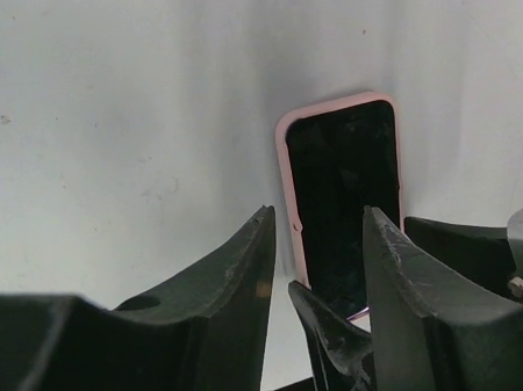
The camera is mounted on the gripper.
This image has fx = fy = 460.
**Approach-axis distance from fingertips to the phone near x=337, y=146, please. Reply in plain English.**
Roughly 8.8 centimetres.

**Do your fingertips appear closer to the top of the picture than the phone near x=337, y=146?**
No.

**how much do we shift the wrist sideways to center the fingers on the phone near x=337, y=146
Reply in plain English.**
1.1 centimetres to the right, roughly.

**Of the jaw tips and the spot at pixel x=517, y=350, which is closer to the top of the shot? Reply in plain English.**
The jaw tips are nearer the top of the shot than the spot at pixel x=517, y=350.

